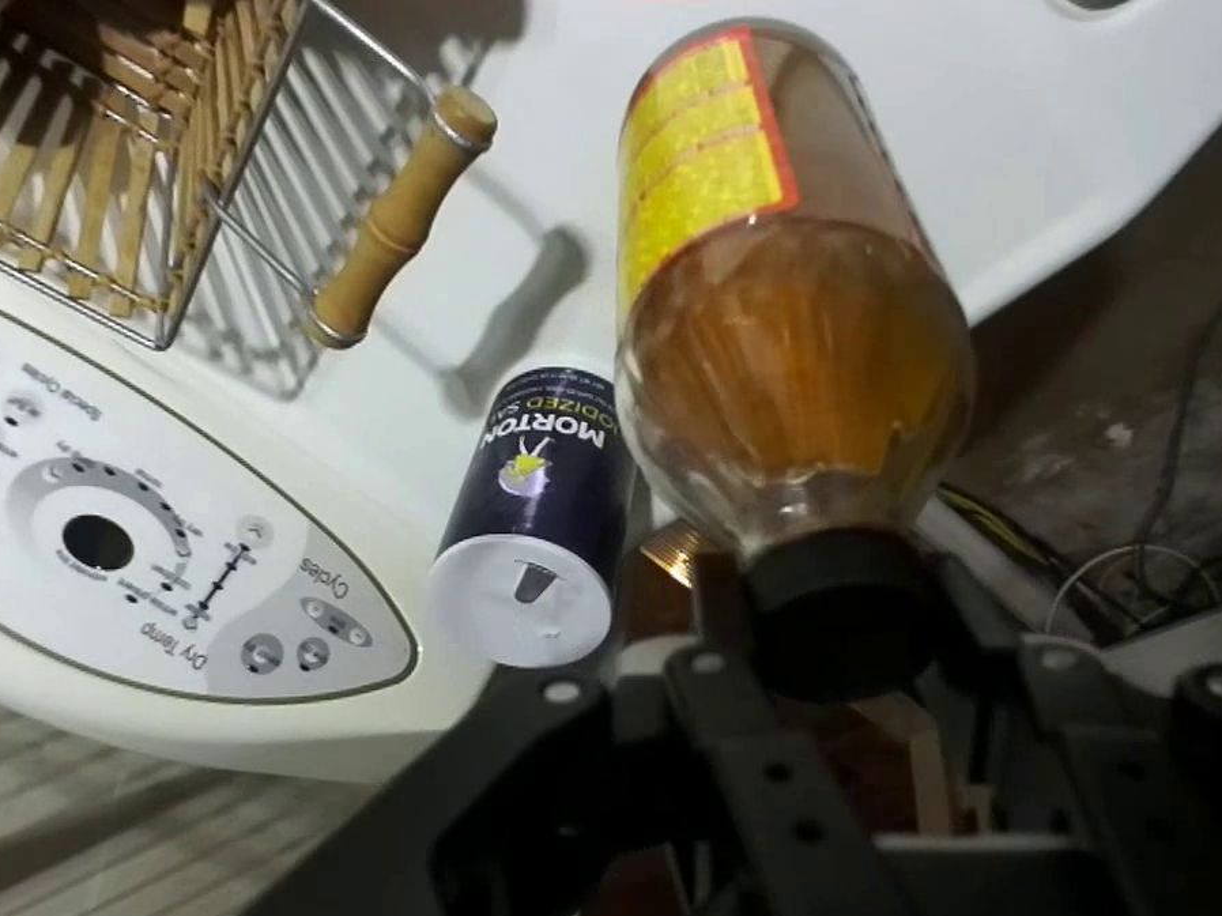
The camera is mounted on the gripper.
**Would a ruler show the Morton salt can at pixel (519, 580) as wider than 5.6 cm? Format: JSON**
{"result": true}

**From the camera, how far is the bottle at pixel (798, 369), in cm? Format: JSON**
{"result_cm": 16.6}

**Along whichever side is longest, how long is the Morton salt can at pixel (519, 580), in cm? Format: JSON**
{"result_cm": 15.1}

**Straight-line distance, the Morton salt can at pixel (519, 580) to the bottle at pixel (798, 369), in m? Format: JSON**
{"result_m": 0.287}

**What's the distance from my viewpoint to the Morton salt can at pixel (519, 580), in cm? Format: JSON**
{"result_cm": 43.5}

